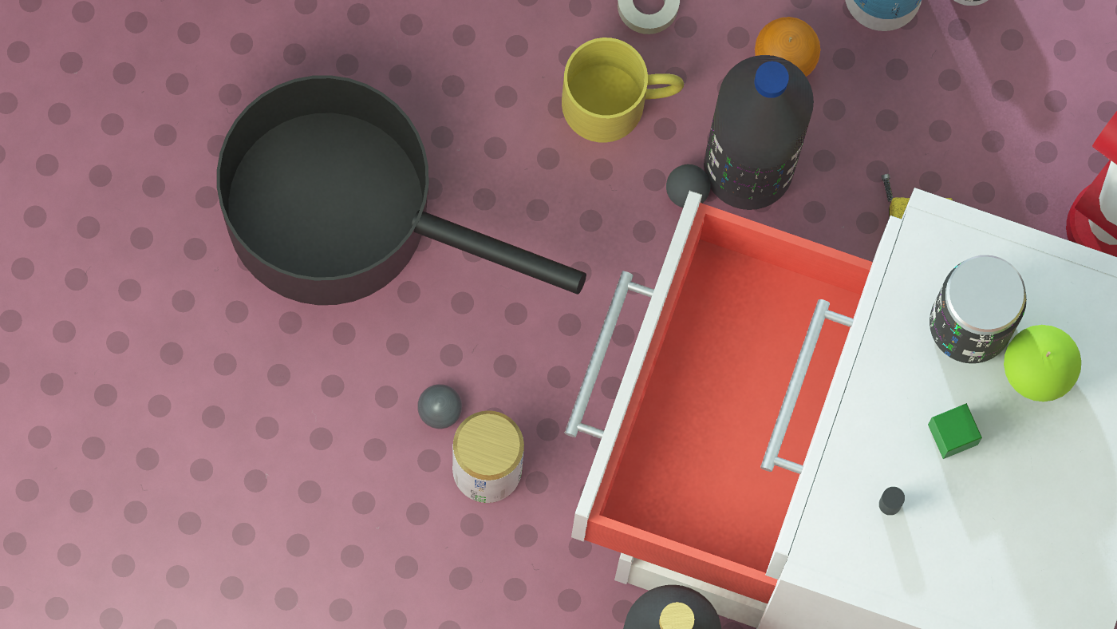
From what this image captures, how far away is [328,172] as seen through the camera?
4.305 m

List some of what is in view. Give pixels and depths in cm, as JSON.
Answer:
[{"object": "bolt", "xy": [887, 186], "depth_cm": 431.3}, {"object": "cap", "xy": [891, 500], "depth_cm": 377.1}]

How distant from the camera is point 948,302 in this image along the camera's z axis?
3724 millimetres

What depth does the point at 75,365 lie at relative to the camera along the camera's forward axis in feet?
13.976

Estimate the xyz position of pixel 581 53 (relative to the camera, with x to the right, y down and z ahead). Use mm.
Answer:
(22, -250, 4267)

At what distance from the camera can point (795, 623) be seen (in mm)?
3957

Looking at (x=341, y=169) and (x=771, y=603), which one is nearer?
(x=771, y=603)

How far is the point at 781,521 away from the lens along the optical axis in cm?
408.0

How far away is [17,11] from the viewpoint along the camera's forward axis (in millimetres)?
4338

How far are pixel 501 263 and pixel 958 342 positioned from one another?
56.4 centimetres

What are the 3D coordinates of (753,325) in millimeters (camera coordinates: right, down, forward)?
(181, 10, 4121)

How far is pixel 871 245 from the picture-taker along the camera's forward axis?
169.57 inches

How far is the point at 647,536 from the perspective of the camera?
13.043ft

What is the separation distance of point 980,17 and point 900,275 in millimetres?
588

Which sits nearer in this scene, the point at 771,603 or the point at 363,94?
the point at 771,603

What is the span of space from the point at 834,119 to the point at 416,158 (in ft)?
1.354

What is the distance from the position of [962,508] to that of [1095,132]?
661mm
